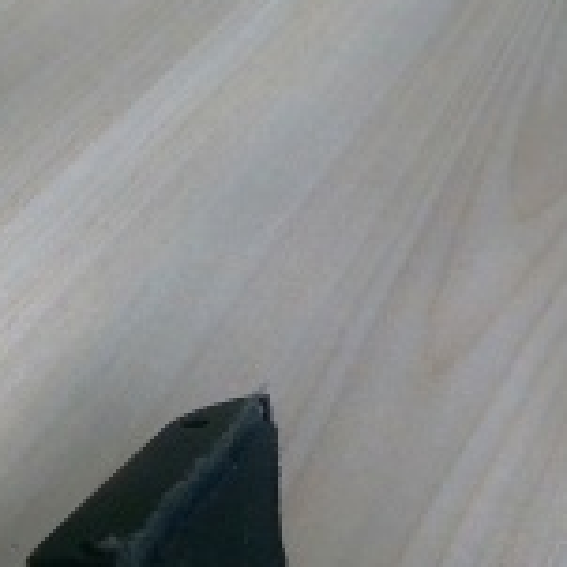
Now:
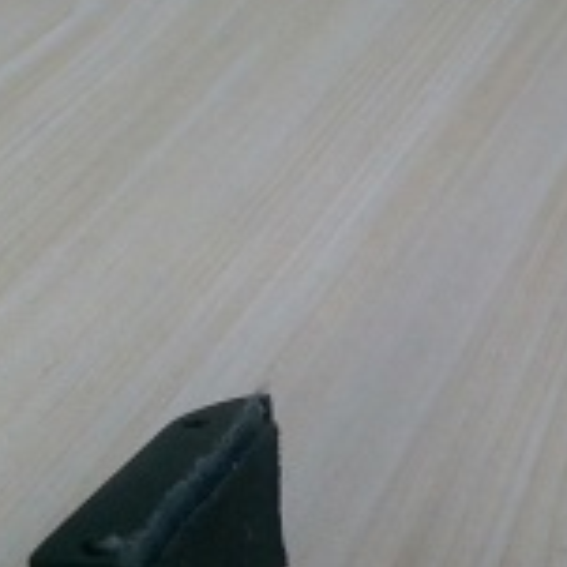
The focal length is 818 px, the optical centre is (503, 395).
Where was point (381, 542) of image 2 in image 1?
[289, 255]
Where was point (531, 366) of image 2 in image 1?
[438, 124]
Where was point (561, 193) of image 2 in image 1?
out of view
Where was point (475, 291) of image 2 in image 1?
[389, 62]
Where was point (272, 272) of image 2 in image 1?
[196, 38]
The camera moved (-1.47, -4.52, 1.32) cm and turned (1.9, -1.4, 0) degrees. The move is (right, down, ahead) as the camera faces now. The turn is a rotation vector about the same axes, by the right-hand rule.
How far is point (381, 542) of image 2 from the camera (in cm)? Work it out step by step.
Same point in image 1: (289, 255)
Lens distortion: small
Without the rotation = (289, 255) rotated by (-1.9, 1.4, 0) degrees = (311, 284)
Disparity in y = 284 - 542 = -258 px
Pixels from centre = 284 - 395 = -111 px
Depth = (focal length × move down - pixels from centre × move ahead) / disparity = (818 × (-4.52) - (-111) × 1.32) / (-258) = (-3697.36 - (-146.52)) / (-258) = -3550.84 / (-258) = 13.8 cm
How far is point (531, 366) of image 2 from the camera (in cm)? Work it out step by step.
Same point in image 1: (438, 124)
Lens distortion: small
Without the rotation = (438, 124) rotated by (-1.9, 1.4, 0) degrees = (459, 154)
Disparity in y = 154 - 366 = -212 px
Pixels from centre = 154 - 395 = -241 px
Depth = (focal length × move down - pixels from centre × move ahead) / disparity = (818 × (-4.52) - (-241) × 1.32) / (-212) = (-3697.36 - (-318.12)) / (-212) = -3379.24 / (-212) = 15.9 cm
